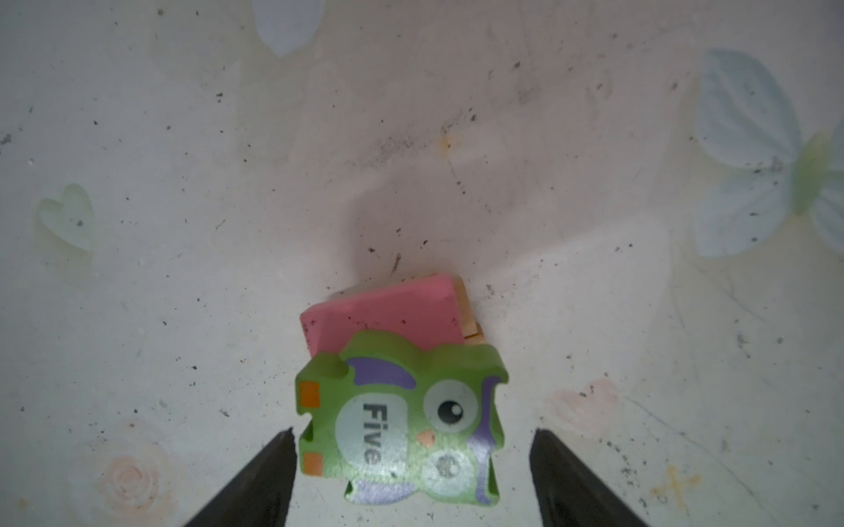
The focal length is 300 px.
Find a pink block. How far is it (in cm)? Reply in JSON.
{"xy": [414, 310], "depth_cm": 11.0}
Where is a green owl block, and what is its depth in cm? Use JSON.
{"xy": [405, 432], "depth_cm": 9.8}
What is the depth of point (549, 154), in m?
0.14
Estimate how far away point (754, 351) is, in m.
0.14
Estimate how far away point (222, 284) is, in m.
0.16
